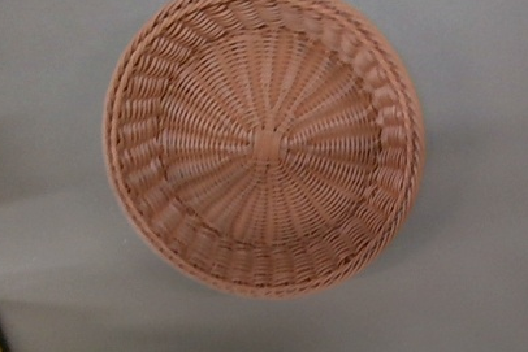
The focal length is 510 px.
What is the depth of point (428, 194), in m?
0.534
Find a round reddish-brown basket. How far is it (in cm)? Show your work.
Pixel: (264, 137)
Edge pixels: (119, 65), (409, 209)
Apparent size = sqrt((409 - 119)**2 + (209 - 65)**2) = 324 px
True size ~ 28.7 cm
Distance = focal length * true size / apparent size = 510 * 28.7 / 324 = 45.2 cm
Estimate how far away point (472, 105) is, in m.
0.504
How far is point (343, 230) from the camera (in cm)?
52.2
